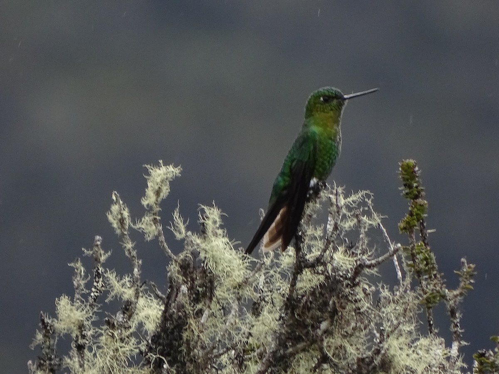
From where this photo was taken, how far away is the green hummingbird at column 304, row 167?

The green hummingbird at column 304, row 167 is at a depth of 449 millimeters.

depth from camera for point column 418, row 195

In camera coordinates, point column 418, row 195 has a depth of 400 millimeters.

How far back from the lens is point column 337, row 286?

Measured from the camera, point column 337, row 286 is 336 millimeters away.

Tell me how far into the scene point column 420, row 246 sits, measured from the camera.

Judging by eye, point column 420, row 246 is 394 millimeters from the camera.

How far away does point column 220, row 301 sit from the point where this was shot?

Seen from the camera, point column 220, row 301 lies at a depth of 349 millimeters.

